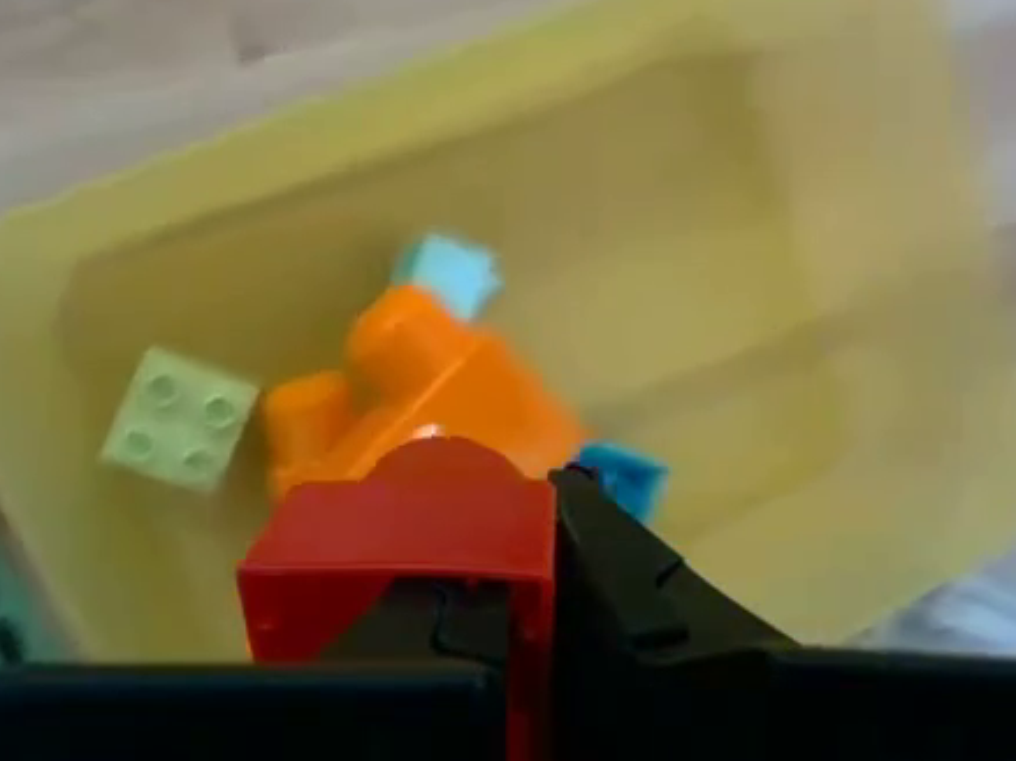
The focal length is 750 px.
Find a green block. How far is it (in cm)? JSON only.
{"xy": [186, 402], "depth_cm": 20.4}
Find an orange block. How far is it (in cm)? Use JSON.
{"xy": [439, 372], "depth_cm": 17.7}
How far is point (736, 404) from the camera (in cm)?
26.8
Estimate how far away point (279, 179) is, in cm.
22.3
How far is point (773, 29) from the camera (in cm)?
25.3
